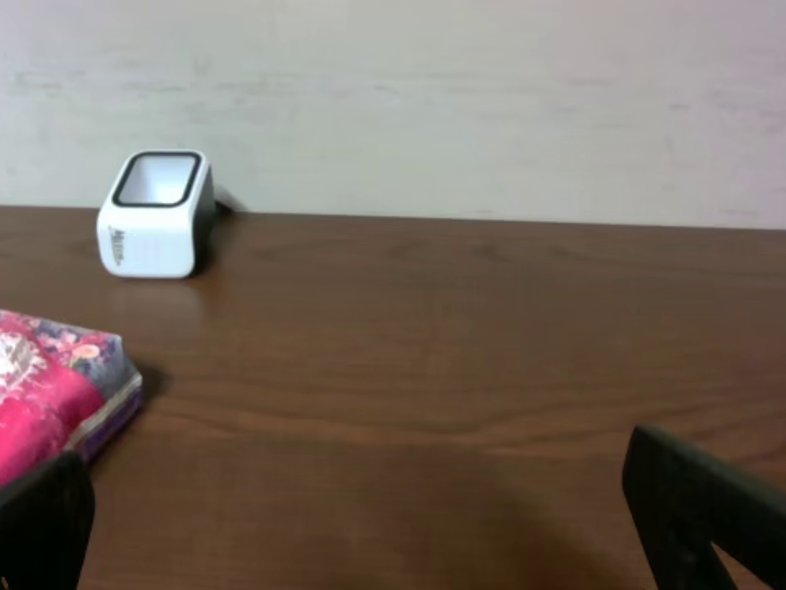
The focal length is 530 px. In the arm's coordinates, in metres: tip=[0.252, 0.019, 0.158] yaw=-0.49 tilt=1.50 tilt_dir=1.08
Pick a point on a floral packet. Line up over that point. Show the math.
Floral packet: pixel (13, 390)
Where the gripper would land: below the image
Offset right in the image: about -0.172 m
Offset up in the image: about 0.148 m
Image right, in the arm's axes = (cos(yaw), sin(yaw)) = (cos(-0.49), sin(-0.49)) = (0.882, -0.471)
Image up, in the arm's axes = (-sin(yaw), cos(yaw)) = (0.471, 0.882)
Move = offset right * image right + offset up * image up = -0.172 * (0.882, -0.471) + 0.148 * (0.471, 0.882) = (-0.082, 0.212) m
Goal = tip + move = (0.252, 0.019) + (-0.082, 0.212) = (0.170, 0.231) m
Length of the move = sqrt((-0.082)^2 + 0.212^2) = 0.227 m
Lined up before moving (within 0.02 m)? 0.227 >= 0.02, so no
